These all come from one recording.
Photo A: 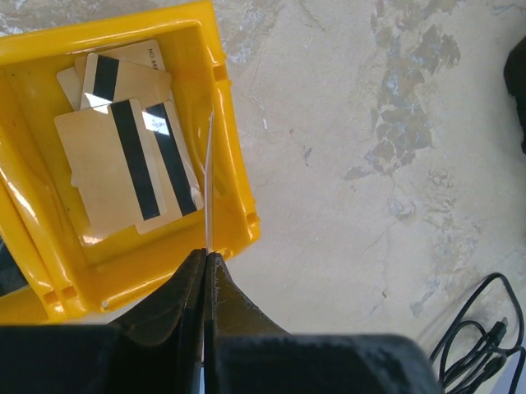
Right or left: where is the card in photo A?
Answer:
left
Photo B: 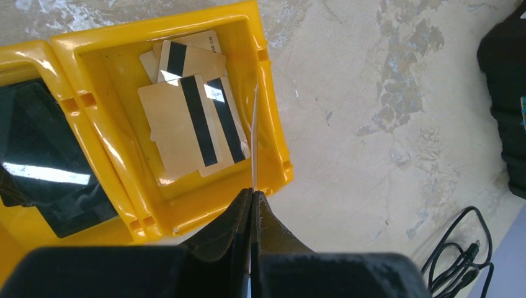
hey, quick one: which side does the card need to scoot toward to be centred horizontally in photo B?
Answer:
right
